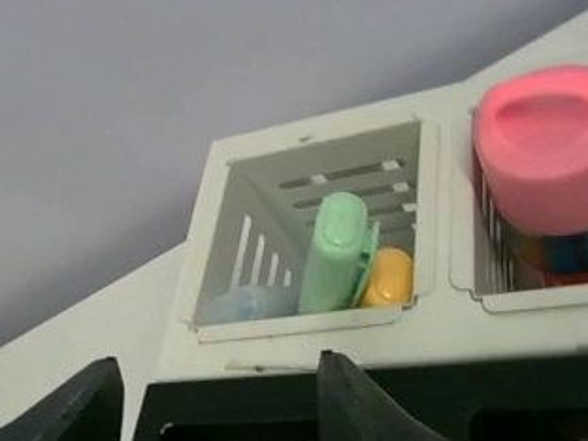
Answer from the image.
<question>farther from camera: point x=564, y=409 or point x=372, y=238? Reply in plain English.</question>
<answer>Point x=372, y=238 is further away.</answer>
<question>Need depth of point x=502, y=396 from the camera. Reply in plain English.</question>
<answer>Around 7.2 inches.</answer>
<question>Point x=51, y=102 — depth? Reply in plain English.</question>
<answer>That's 16.0 inches.</answer>
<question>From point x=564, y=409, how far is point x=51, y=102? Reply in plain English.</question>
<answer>That's roughly 12.6 inches.</answer>
